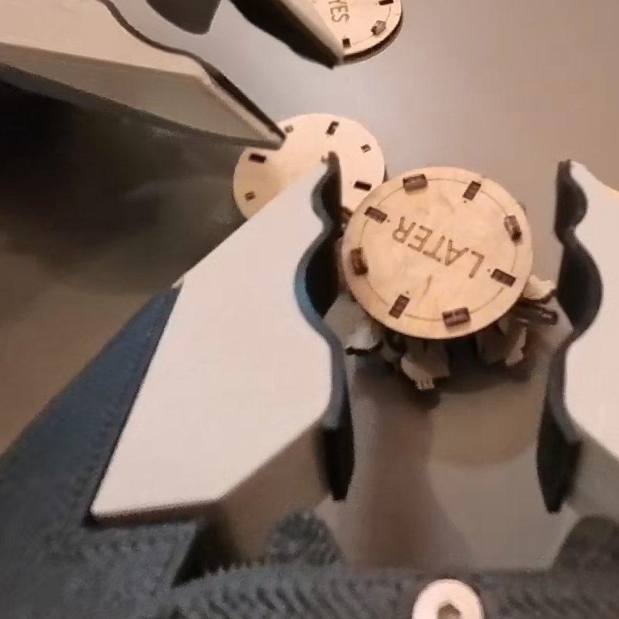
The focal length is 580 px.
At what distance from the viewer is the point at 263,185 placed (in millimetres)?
210

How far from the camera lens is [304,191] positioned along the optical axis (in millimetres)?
119

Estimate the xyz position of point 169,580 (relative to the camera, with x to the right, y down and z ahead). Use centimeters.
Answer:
(-1.2, 2.5, 6.6)

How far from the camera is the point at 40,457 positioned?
0.080m

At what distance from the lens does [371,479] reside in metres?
0.170

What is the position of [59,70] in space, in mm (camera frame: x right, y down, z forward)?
(-53, -55, 141)

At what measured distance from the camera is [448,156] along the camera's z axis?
201 mm

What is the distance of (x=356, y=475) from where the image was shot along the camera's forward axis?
0.171m

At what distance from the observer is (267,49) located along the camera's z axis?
24.1cm

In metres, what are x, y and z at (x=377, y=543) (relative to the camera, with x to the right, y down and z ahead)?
(0.021, 0.059, 0.164)

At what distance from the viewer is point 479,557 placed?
0.156m

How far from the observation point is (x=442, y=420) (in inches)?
6.70
